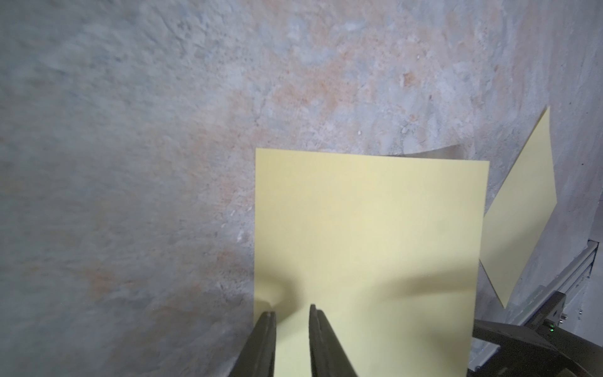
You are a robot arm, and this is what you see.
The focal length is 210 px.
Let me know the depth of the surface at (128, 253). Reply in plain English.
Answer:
The surface at (128, 253) lies at roughly 2.5 inches from the camera.
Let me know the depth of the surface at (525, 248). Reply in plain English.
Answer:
The surface at (525, 248) lies at roughly 8.6 inches from the camera.
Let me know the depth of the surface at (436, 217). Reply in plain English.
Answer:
The surface at (436, 217) lies at roughly 5.1 inches from the camera.
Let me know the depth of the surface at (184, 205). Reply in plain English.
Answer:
The surface at (184, 205) lies at roughly 2.7 inches from the camera.
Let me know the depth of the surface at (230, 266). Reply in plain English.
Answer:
The surface at (230, 266) lies at roughly 3.0 inches from the camera.
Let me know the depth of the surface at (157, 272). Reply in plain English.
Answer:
The surface at (157, 272) lies at roughly 2.6 inches from the camera.
